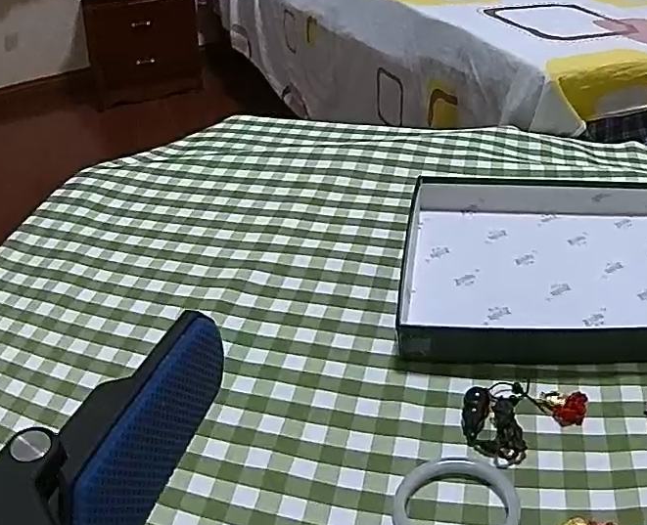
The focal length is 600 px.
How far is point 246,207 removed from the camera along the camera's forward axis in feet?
1.919

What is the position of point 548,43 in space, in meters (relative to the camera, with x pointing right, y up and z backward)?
(0.314, 0.309, -0.770)

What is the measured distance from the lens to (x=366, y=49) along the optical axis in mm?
1090

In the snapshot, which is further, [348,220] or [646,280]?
[348,220]

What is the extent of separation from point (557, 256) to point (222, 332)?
277mm

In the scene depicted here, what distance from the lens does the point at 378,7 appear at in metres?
1.045

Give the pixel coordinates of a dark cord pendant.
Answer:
(493, 415)

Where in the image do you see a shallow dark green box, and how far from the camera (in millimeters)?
[611,354], 369 millimeters

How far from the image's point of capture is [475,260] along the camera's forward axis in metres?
0.484

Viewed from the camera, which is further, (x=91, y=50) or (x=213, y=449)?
(x=91, y=50)

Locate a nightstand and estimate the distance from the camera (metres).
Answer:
(143, 41), 2.062 metres

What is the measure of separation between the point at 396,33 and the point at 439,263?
2.098ft

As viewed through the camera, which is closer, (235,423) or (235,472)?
(235,472)

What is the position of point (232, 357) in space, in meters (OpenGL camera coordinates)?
(-0.065, -0.067, -0.420)

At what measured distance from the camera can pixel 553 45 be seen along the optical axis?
0.761 metres

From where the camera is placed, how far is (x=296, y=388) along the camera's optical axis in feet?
1.291

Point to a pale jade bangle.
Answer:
[456,510]

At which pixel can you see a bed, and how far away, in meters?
[523,26], 0.835 meters

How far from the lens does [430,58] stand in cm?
90.5

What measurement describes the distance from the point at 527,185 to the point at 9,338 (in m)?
0.471

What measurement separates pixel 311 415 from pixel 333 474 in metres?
0.047

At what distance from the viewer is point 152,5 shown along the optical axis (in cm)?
199.6

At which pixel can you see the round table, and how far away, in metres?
(239, 261), 0.510 metres
